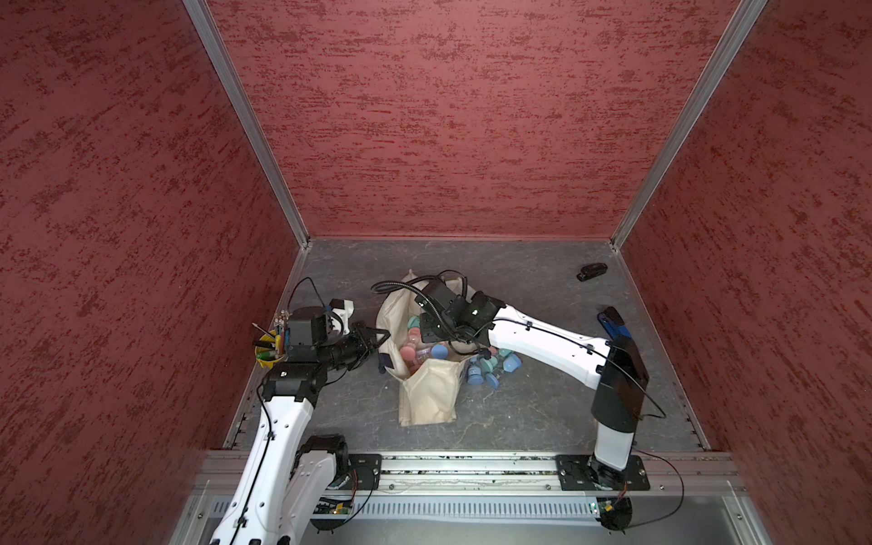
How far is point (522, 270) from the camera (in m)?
1.147
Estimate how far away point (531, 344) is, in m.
0.514
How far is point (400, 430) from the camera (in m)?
0.815
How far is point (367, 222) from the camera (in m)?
1.211
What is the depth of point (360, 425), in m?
0.825
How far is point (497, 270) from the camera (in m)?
1.143
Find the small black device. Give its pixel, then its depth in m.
(588, 271), 1.100 m
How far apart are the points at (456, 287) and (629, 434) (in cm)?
47.3
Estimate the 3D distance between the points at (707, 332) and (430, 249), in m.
0.849
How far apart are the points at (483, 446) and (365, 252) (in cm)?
73.7
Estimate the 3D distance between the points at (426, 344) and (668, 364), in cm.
77.0
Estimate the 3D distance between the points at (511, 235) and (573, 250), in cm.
23.2
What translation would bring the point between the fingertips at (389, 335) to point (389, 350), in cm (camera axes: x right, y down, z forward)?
0.2, 2.9, -1.6
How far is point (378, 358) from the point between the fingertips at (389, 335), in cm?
6.4
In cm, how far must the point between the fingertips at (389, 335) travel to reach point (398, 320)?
8.4
